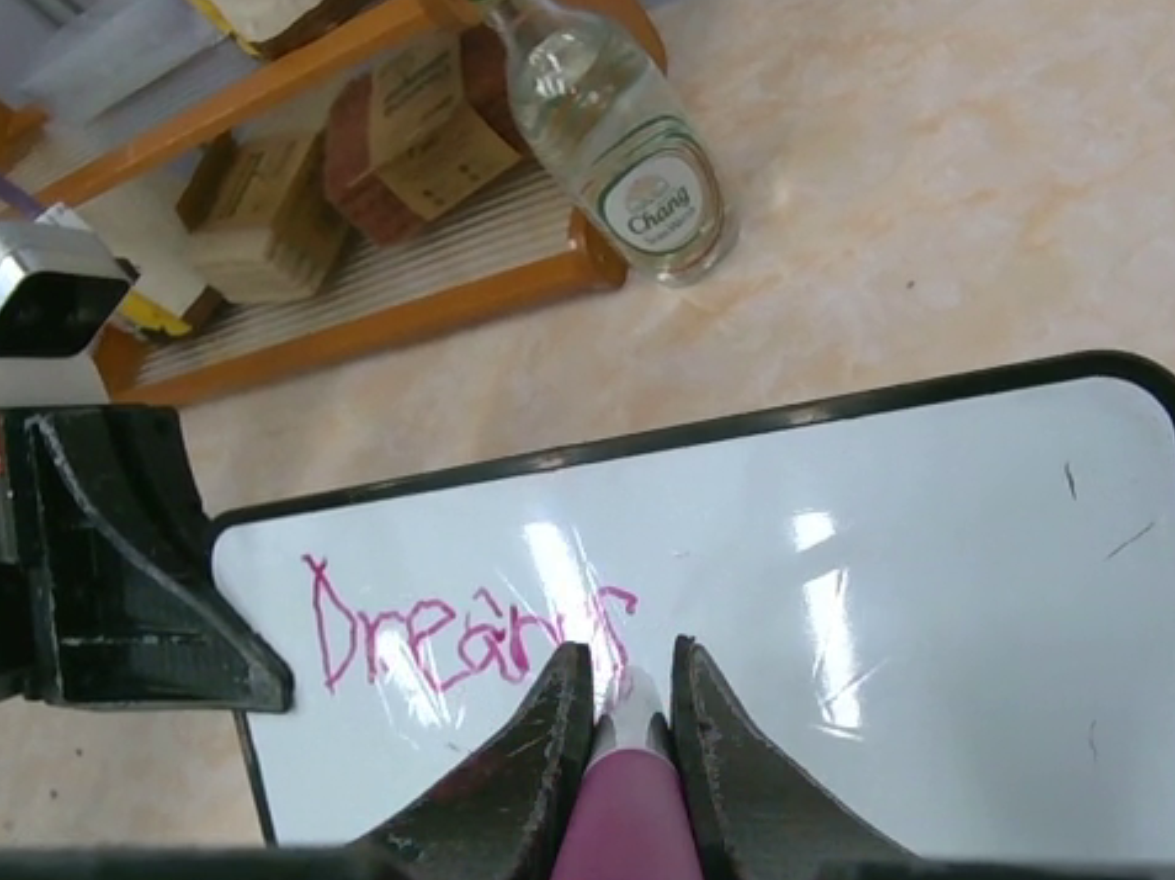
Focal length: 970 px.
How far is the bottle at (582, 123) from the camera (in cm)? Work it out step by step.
Physical span ≈ 6.2 cm
Edges: (538, 154), (658, 73)
Apparent span = √((658 - 538)² + (154 - 73)²) = 145 px
Distance from the camera = focal length × physical span / apparent span = 970 × 6.2 / 145 = 41.5 cm
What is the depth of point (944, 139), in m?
0.442
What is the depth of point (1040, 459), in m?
0.207
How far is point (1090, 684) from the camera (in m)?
0.210
